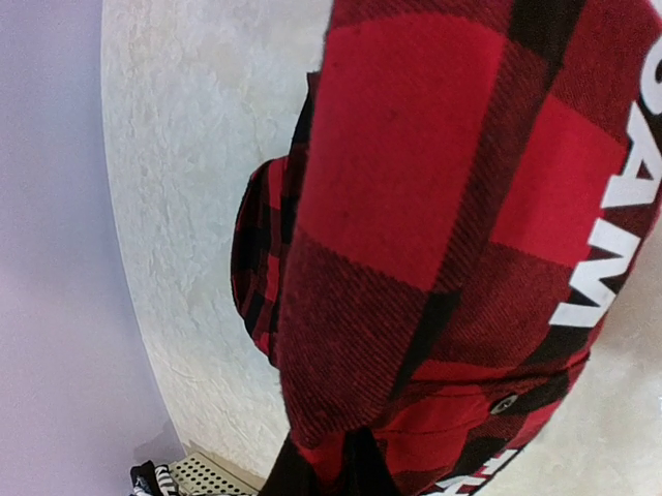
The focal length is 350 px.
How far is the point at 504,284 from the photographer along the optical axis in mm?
85

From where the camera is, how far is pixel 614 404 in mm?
157

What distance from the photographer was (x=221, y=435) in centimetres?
45.1

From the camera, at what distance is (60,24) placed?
0.389m

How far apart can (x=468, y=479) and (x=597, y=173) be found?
0.190 m

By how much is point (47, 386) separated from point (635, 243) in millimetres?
681

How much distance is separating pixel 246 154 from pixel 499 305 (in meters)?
0.250

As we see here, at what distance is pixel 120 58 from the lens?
1.320 feet

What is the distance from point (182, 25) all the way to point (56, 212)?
34.5 cm

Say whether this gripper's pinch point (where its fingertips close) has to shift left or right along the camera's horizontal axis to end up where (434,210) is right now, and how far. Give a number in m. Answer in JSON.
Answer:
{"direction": "right", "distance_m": 0.018}

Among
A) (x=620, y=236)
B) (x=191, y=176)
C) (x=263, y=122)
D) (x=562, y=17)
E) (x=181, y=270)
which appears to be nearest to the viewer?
(x=562, y=17)

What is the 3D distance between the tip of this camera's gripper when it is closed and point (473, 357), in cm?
4.7

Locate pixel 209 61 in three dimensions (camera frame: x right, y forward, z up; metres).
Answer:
(-0.114, 0.295, 0.174)

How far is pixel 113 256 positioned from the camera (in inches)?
20.21

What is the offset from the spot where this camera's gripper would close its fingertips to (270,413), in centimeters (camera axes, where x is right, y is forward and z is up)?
(-6.5, 26.7, -13.9)

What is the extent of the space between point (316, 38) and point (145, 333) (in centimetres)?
51.0

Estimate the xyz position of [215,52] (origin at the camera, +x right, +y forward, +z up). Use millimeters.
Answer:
(-106, 287, 179)

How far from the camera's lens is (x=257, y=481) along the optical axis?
1.416 ft

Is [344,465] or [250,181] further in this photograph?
[250,181]

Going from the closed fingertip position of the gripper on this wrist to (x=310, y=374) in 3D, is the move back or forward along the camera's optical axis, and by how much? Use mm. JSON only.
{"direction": "back", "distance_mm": 26}

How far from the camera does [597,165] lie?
7.4 centimetres

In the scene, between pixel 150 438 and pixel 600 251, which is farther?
pixel 150 438

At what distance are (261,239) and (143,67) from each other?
295mm

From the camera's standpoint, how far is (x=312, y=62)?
233 mm

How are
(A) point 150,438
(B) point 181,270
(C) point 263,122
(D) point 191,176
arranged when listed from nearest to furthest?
(C) point 263,122 → (D) point 191,176 → (B) point 181,270 → (A) point 150,438

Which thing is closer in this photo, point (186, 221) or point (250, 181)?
point (250, 181)

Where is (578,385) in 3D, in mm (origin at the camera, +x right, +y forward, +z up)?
(159, 172, -91)
